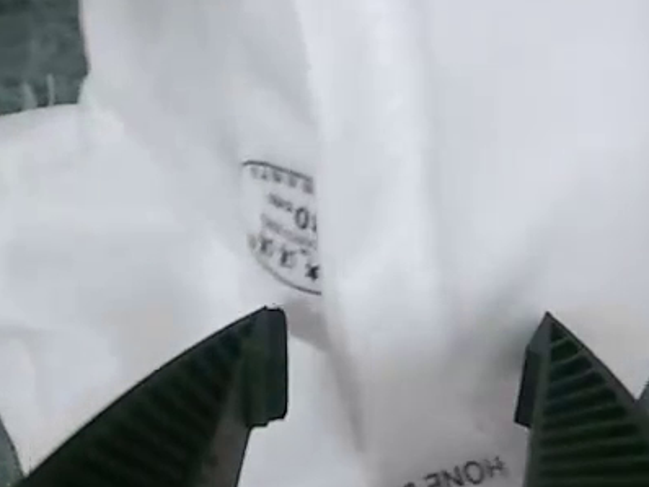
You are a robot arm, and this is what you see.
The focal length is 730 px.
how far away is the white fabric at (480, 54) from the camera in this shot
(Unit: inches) 4.9
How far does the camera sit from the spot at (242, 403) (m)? 0.116
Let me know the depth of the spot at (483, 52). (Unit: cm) 12.5
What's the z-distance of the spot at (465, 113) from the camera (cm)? 12.8
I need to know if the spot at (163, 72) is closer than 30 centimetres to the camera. yes
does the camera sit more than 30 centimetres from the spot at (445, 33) no
